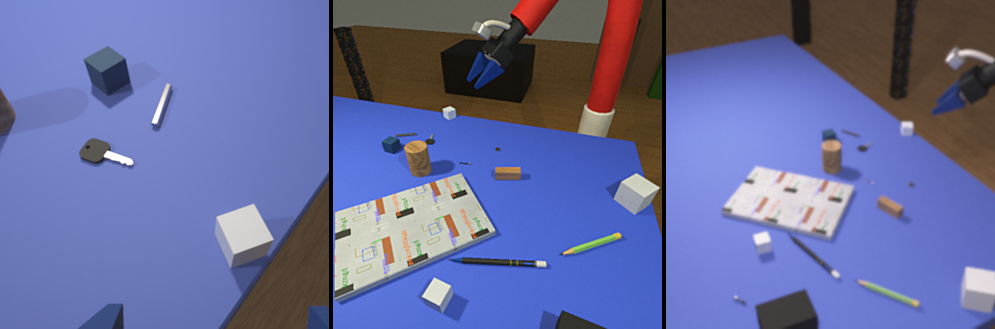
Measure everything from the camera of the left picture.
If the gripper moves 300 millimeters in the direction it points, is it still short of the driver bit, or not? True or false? false
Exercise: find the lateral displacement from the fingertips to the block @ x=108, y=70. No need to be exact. left by 81 millimeters
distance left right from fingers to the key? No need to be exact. left by 80 millimeters
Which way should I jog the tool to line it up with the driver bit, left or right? left
